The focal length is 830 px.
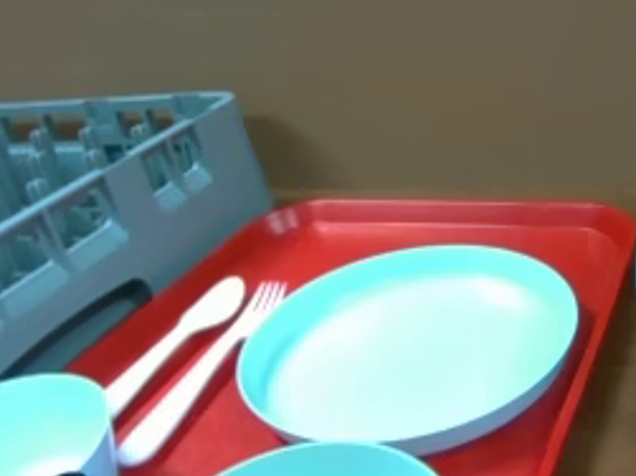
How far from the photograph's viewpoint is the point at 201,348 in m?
0.520

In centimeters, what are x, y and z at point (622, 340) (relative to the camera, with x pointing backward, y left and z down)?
(-42.4, -16.3, 5.6)

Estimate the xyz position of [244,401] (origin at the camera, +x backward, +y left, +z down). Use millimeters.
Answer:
(-460, 37, 87)

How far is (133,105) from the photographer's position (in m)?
0.736

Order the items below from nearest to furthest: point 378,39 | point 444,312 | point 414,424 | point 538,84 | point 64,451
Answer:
point 414,424 < point 64,451 < point 444,312 < point 538,84 < point 378,39

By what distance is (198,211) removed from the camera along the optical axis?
63.1cm

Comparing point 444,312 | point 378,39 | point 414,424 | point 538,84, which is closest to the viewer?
point 414,424

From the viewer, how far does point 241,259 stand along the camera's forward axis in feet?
2.045

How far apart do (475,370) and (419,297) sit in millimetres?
88

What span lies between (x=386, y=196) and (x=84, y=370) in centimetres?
27.6

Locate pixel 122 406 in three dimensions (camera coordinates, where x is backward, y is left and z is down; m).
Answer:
(-0.478, 0.101, 0.091)

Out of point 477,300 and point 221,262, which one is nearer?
point 477,300

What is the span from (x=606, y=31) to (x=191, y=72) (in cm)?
35.7

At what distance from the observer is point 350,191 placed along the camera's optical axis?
2.347 feet

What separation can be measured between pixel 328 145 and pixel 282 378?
11.32 inches

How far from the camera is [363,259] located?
580mm

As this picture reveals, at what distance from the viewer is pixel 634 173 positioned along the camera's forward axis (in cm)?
58.5

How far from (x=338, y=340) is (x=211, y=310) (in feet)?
0.325

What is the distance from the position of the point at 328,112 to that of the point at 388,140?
0.183ft

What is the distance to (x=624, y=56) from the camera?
54.8cm

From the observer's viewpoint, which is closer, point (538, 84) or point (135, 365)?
point (135, 365)

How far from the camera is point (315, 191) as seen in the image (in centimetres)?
73.1
